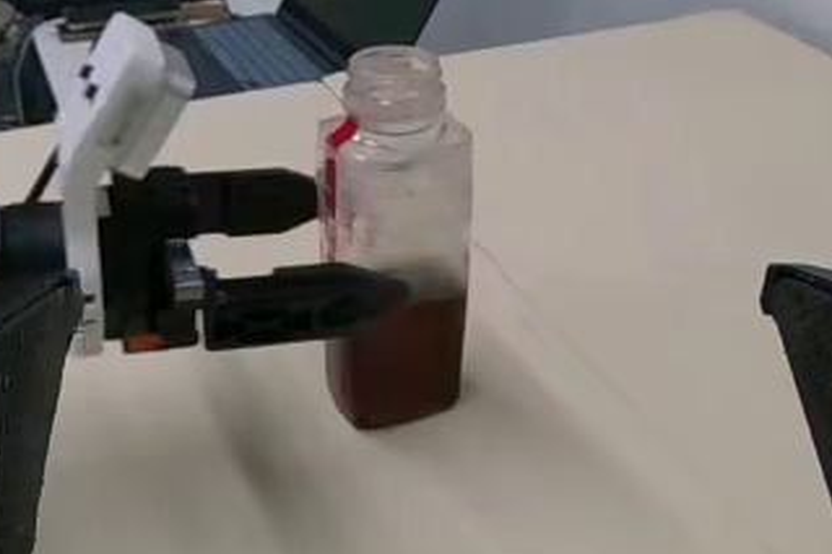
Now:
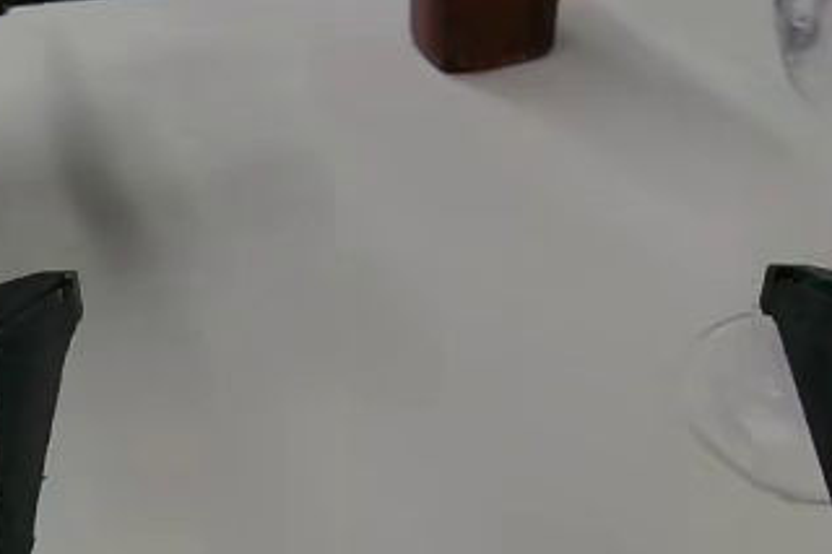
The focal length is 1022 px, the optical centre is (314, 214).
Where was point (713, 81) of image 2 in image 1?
[608, 435]
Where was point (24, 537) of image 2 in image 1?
on the gripper
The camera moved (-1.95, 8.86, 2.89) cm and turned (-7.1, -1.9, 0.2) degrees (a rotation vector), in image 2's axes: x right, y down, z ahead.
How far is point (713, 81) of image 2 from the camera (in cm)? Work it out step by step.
Match in image 1: (608, 435)
Lens distortion: small
With the camera's turn undone = (608, 435) rotated by (7.1, 1.9, -0.2) degrees = (640, 306)
Shift in y = 306 − 81 = 225 px
Pixels from centre = 306 − 214 = 92 px
Depth = (focal length × move down − pixels from centre × move ahead) / shift = (1022 × 8.86 − 92 × 2.89) / 225 = (9054.92 − 265.88) / 225 = 8789.04 / 225 = 39.1 cm
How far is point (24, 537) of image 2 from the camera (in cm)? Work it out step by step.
Match in image 1: it moves with the camera, so can't triangulate
Depth ≈ 8.5 cm
